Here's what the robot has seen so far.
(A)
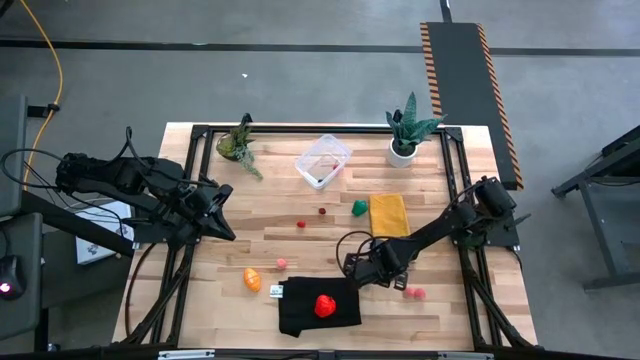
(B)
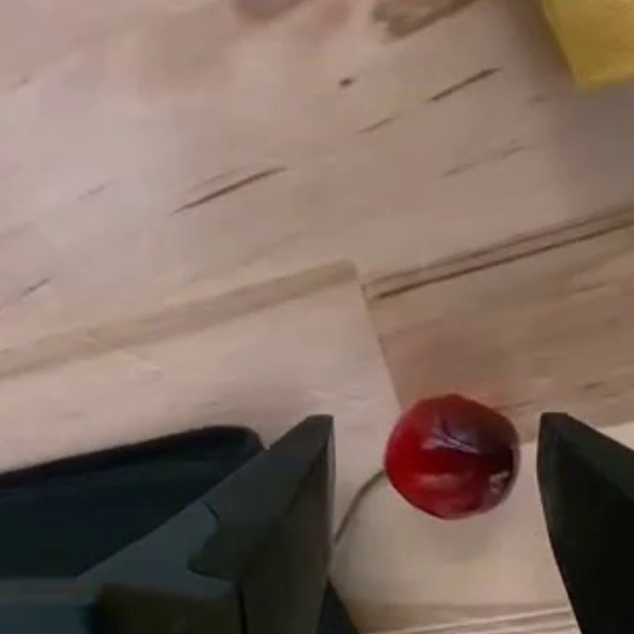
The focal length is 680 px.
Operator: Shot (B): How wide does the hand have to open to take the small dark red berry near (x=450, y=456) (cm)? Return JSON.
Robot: {"answer_cm": 2.2}
